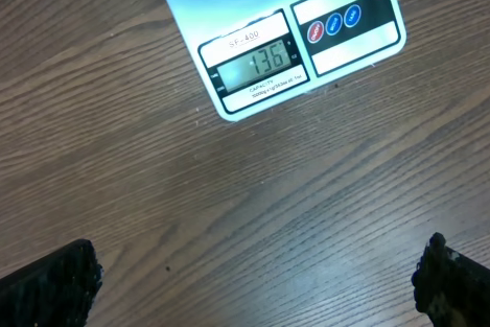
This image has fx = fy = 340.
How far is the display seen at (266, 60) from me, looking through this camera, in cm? 25.2 centimetres.
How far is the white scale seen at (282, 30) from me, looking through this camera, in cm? 24.7 centimetres.
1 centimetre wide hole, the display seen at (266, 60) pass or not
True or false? False.
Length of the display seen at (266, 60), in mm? 53 millimetres.
